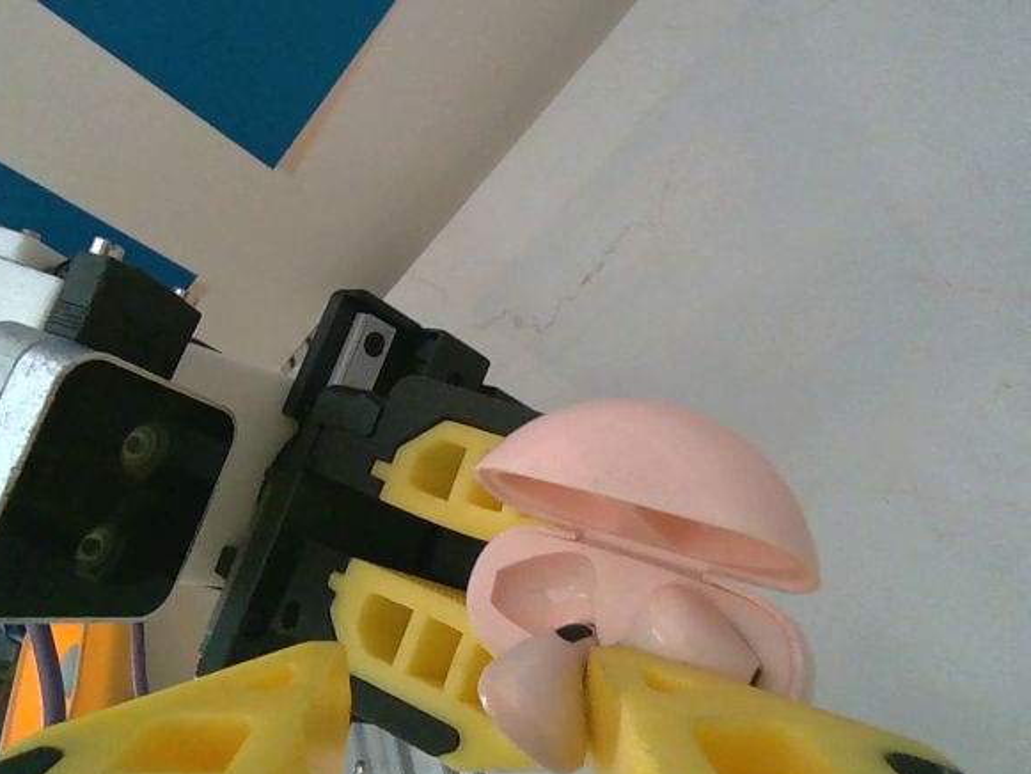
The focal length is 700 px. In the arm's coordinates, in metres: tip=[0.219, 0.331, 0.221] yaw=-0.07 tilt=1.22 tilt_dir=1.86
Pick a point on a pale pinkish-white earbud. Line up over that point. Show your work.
Pale pinkish-white earbud: pixel (531, 687)
Spot straight below the gripper: (469, 675)
Error right in the picture ~ 0.011 m
Error up in the picture ~ -0.003 m
Picture right, in the arm's axes = (cos(yaw), sin(yaw)) = (cos(-0.07), sin(-0.07)) = (0.998, -0.070)
Picture up, in the arm's axes = (-sin(yaw), cos(yaw)) = (0.070, 0.998)
Move = error right * picture right + error up * picture up = 0.011 * (0.998, -0.070) + (-0.003) * (0.070, 0.998) = (0.011, -0.004) m
Target = tip + move = (0.219, 0.331) + (0.011, -0.004) = (0.230, 0.327) m
Distance to move = sqrt(0.011**2 + (-0.004)**2) = 0.012 m
Lined up already (within 0.02 m)? 0.012 < 0.02, so yes
